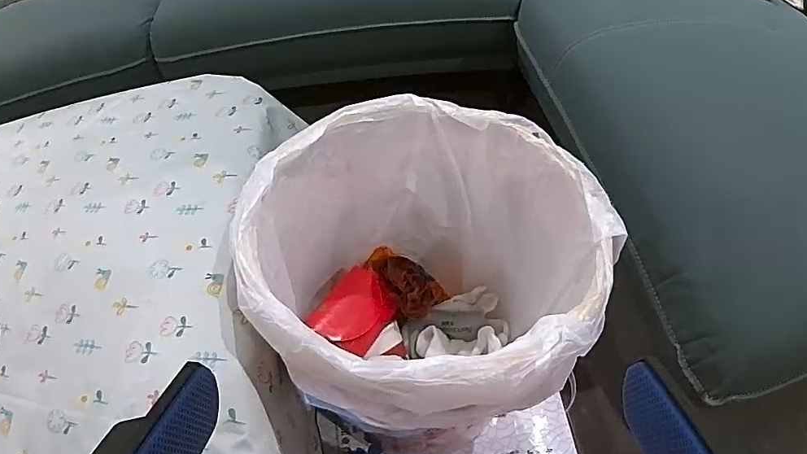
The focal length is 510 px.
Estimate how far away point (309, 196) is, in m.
0.40
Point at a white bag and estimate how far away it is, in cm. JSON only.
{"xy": [470, 192], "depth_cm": 45.3}
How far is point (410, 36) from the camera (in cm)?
86.2
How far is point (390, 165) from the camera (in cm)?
43.7
